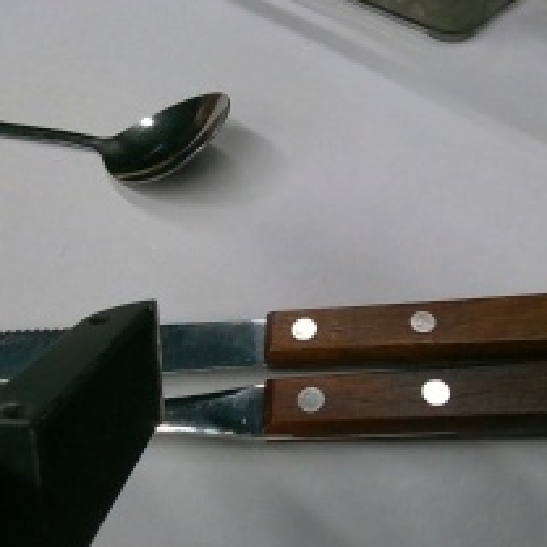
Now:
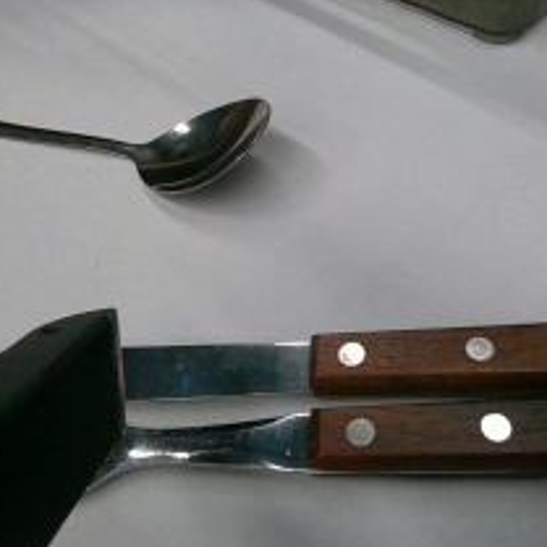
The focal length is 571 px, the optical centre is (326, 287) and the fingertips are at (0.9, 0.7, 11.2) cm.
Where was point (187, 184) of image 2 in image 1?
[150, 173]
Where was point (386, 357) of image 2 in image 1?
[335, 331]
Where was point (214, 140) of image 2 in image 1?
[177, 133]
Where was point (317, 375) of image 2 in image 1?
[272, 349]
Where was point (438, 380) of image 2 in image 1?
[383, 352]
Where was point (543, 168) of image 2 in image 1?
[488, 158]
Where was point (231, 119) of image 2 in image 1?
[194, 112]
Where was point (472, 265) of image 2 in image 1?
[420, 248]
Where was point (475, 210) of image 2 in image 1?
[424, 197]
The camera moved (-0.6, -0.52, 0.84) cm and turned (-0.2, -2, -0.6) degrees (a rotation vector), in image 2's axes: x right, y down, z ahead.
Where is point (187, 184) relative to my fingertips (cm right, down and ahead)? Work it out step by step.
In image 1: (150, 173)
Lens distortion: small
Corrected for the turn = (150, 173) rotated by (0.2, 2, 0.6) degrees = (173, 170)
Parallax in x = 173 − 187 = -14 px
Pixels from centre = 173 − 326 = -153 px
Depth = (focal length × move right − pixels from centre × move ahead) ÷ parallax = (571 × (-0.6) − (-153) × 0.84) ÷ (-14) = (-342.6 − (-128.52)) ÷ (-14) = -214.08 ÷ (-14) = 15.3 cm
Right of the camera = (x − centre x) × depth ÷ focal length = (187 − 326) × 15.3 ÷ 571 = -3.7 cm
Down from the camera = (y − centre y) × depth ÷ focal length = (184 − 287) × 15.3 ÷ 571 = -2.8 cm
From the fingertips = (right, down, depth) − fingertips = (-3.7, -2.8, 15.3) − (0.9, 0.7, 11.2) = (-4.6, -3.5, 4.1) cm
Between the fingers? no
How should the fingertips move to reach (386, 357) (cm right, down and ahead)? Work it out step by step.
In image 1: (335, 331)
Lens distortion: small
Corrected for the turn = (335, 331) rotated by (0.2, 2, 0.6) degrees = (354, 329)
Parallax in x = 354 − 386 = -32 px
Pixels from centre = 354 − 326 = 28 px
Depth = (focal length × move right − pixels from centre × move ahead) ÷ parallax = (571 × (-0.6) − 28 × 0.84) ÷ (-32) = (-342.6 − 23.52) ÷ (-32) = -366.12 ÷ (-32) = 11.4 cm
Right of the camera = (x − centre x) × depth ÷ focal length = (386 − 326) × 11.4 ÷ 571 = 1.2 cm
Down from the camera = (y − centre y) × depth ÷ focal length = (357 − 287) × 11.4 ÷ 571 = 1.4 cm
From the fingertips = (right, down, depth) − fingertips = (1.2, 1.4, 11.4) − (0.9, 0.7, 11.2) = (0.3, 0.7, 0.2) cm
Between the fingers? yes
